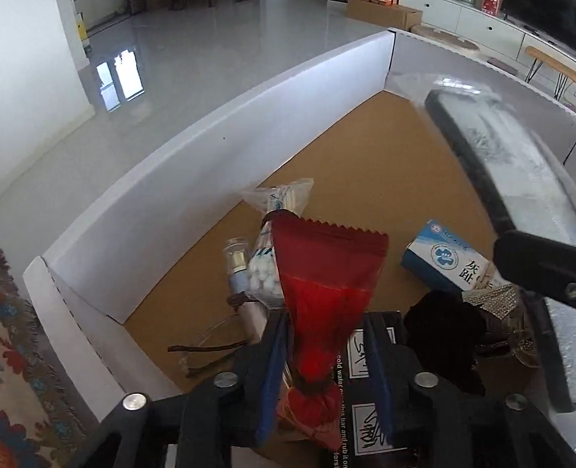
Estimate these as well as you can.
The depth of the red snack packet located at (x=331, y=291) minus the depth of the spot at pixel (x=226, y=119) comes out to -10.5 centimeters.
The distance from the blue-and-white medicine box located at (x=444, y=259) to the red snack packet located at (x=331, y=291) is 14.9 centimeters.
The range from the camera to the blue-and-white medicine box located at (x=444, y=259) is 21.0 centimeters.
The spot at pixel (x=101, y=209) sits 15.7 centimeters from the camera.
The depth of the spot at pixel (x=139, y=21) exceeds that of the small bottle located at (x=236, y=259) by 290.5 centimeters.
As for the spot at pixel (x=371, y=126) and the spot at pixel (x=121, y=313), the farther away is the spot at pixel (x=371, y=126).
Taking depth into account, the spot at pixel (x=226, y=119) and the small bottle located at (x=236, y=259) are 9.9 centimeters apart.
